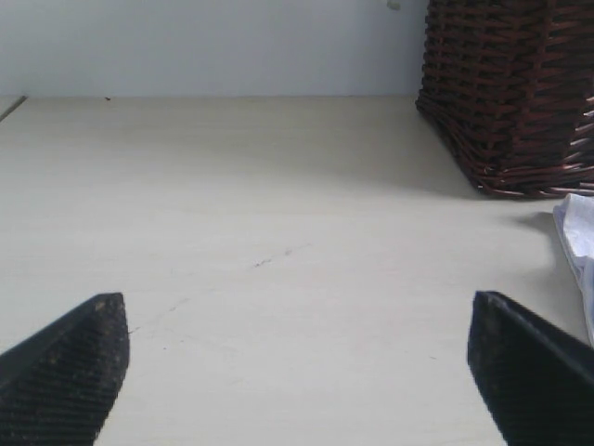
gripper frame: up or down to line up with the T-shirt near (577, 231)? down
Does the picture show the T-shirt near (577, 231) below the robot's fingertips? no
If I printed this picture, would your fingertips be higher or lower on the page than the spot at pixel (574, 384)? higher
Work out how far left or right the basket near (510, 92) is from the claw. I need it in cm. 18.5 cm right
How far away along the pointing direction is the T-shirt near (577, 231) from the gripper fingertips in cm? 27.4 cm
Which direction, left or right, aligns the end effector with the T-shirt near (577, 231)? right
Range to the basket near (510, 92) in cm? 40.0 cm
